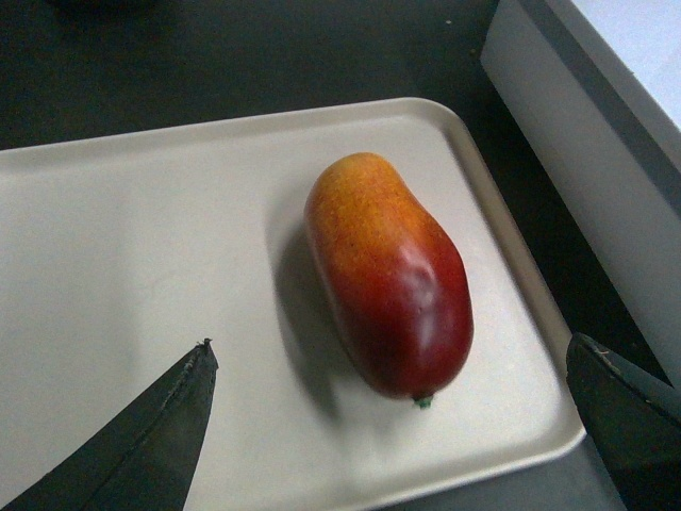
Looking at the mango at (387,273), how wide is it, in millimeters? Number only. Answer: 57
